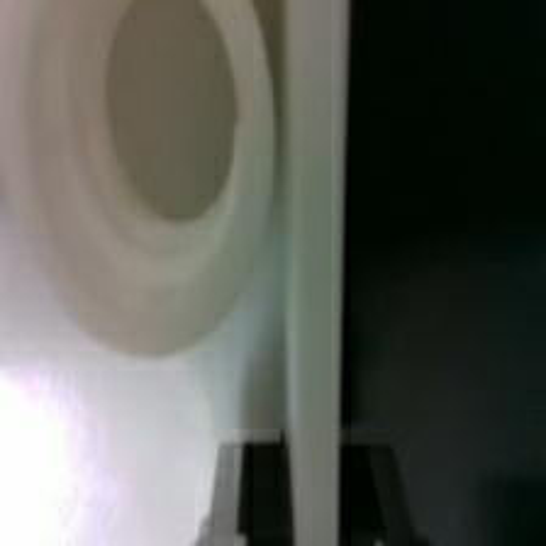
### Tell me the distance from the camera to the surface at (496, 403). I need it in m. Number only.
0.101

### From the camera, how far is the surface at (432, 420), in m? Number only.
0.101

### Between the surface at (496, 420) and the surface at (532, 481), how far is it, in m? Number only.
0.017

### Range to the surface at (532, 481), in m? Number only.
0.106

